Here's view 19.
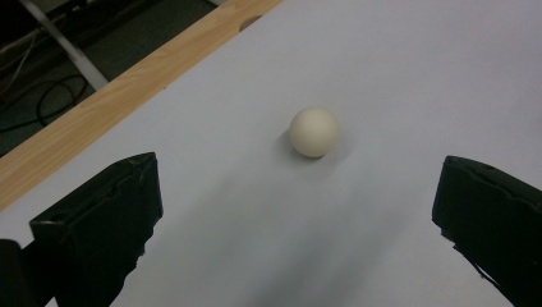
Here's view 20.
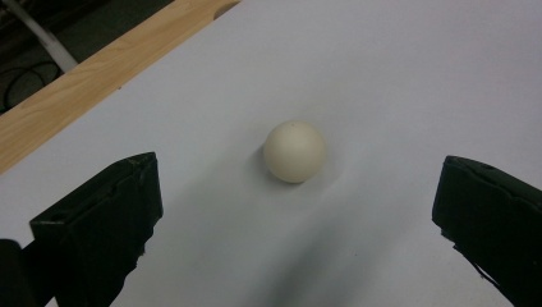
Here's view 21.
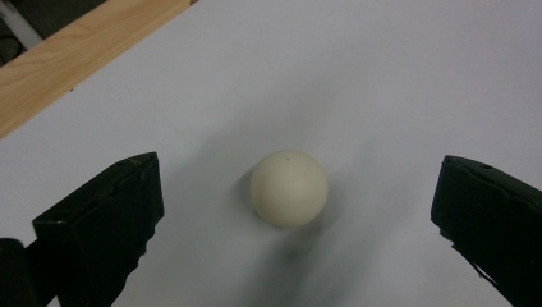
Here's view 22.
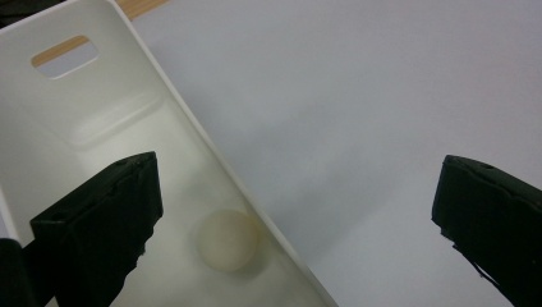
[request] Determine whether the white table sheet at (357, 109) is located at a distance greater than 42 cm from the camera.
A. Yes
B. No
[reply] B.
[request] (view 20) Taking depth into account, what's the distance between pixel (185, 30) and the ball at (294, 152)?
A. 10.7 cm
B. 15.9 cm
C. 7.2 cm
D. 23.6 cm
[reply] D.
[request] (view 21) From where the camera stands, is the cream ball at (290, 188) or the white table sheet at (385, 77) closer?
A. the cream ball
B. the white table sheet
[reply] A.
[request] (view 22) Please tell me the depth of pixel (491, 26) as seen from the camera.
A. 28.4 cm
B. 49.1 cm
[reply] A.
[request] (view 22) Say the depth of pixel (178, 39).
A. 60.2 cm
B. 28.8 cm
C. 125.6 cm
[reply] B.
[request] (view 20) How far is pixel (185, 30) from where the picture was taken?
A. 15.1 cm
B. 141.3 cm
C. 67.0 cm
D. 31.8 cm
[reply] D.
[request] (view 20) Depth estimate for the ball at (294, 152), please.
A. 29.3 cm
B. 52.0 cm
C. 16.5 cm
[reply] C.
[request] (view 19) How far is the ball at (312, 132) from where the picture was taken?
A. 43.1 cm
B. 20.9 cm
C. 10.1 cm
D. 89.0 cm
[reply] B.
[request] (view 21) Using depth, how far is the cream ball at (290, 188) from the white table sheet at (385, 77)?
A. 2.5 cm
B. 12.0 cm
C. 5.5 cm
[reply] B.
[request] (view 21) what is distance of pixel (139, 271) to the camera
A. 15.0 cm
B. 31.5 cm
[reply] A.
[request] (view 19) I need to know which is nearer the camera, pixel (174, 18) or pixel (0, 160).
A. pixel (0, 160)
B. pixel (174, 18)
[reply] A.
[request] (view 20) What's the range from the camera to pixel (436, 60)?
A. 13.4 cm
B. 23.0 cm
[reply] B.
